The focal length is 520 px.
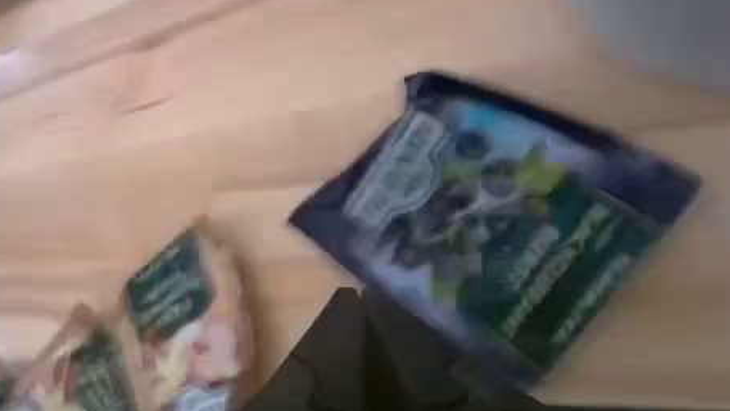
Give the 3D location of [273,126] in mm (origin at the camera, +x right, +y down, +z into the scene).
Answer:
(-31, -26, 172)

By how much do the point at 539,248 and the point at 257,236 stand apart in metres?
0.09

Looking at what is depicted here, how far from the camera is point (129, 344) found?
182 mm

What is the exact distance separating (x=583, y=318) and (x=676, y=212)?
29mm

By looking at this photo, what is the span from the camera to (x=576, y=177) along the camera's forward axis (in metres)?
0.13

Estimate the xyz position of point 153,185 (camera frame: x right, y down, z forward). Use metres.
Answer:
(-0.083, -0.008, 0.196)

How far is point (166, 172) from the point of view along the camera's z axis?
0.19m

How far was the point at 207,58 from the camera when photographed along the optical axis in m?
0.19

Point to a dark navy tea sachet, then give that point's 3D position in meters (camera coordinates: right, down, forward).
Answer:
(498, 236), at (0.032, 0.008, 0.132)

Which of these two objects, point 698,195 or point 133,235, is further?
point 133,235

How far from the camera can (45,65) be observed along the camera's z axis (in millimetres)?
243

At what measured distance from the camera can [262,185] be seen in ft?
0.56

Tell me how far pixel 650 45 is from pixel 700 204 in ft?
0.12

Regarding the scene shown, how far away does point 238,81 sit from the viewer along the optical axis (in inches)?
7.18

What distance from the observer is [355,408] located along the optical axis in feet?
0.20

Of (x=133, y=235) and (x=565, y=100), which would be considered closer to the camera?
(x=565, y=100)

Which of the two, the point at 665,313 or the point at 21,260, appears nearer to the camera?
the point at 665,313

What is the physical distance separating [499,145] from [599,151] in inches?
0.85
